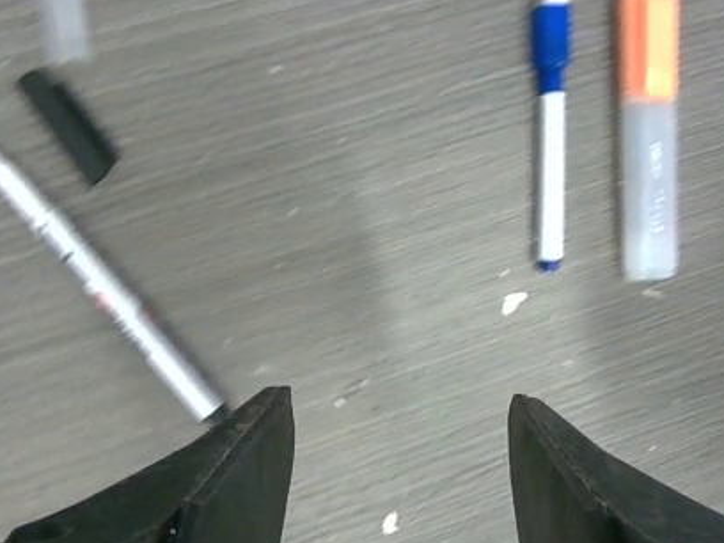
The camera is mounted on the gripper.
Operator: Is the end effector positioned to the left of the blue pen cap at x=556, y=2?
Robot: yes
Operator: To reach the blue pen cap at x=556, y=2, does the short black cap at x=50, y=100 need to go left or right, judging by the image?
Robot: right
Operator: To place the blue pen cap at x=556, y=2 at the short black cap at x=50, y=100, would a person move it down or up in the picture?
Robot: down
